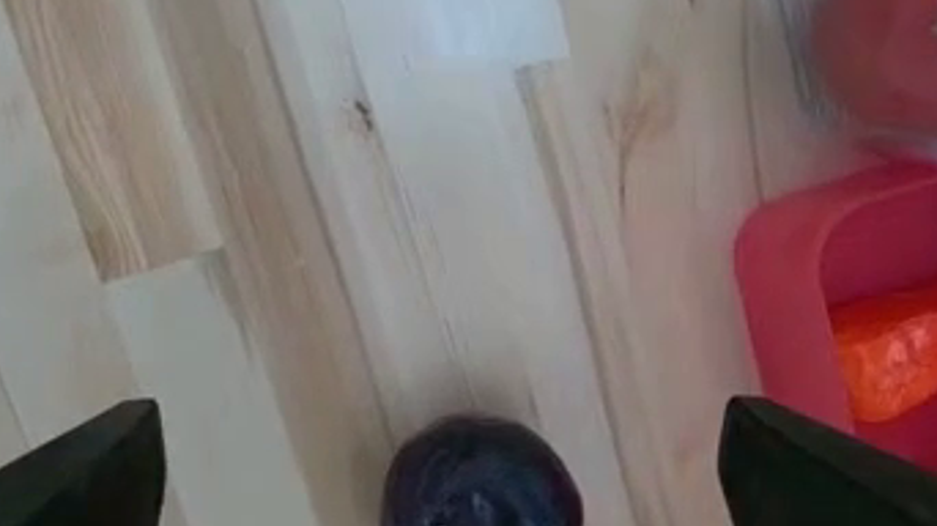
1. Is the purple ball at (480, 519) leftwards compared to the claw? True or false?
False.
